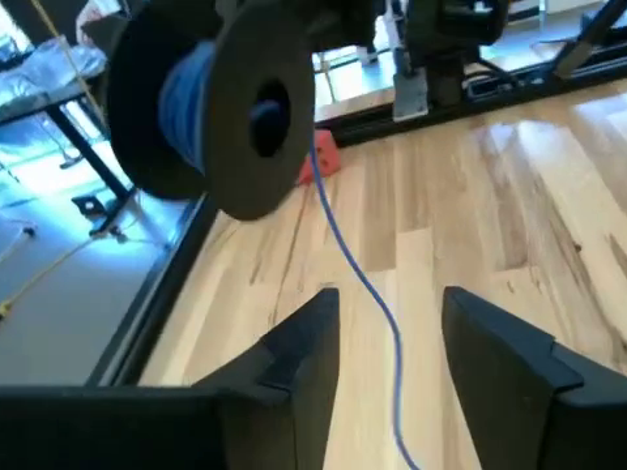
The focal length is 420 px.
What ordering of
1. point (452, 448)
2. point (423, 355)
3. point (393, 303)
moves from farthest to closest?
point (393, 303)
point (423, 355)
point (452, 448)

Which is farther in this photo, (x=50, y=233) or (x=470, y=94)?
(x=50, y=233)

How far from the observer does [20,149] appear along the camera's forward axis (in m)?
4.046

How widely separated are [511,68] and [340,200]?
1.172 ft

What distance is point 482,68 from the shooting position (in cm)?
64.6

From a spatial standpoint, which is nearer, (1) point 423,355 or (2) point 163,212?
(1) point 423,355

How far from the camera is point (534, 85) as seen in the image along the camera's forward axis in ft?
1.846

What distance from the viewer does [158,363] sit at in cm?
46.4

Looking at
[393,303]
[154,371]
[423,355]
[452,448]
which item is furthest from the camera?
[154,371]

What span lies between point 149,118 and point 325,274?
1.150 ft

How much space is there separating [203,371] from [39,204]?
151.38 inches

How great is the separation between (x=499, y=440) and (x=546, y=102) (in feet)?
1.987

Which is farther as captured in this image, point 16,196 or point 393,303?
point 16,196

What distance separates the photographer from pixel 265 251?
1.780 feet

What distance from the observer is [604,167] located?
428 mm

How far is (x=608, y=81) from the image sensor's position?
1.764ft

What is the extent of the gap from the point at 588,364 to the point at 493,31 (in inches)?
6.68

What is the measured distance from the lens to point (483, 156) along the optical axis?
52.2 centimetres

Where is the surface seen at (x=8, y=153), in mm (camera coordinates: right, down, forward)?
(-2811, -754, 4105)

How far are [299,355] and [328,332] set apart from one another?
0.047 feet

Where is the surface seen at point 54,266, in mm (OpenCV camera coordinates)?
(-1589, 198, 2707)

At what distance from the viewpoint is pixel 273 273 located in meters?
0.503

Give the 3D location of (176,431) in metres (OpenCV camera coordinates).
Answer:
(-0.012, 0.017, 0.036)
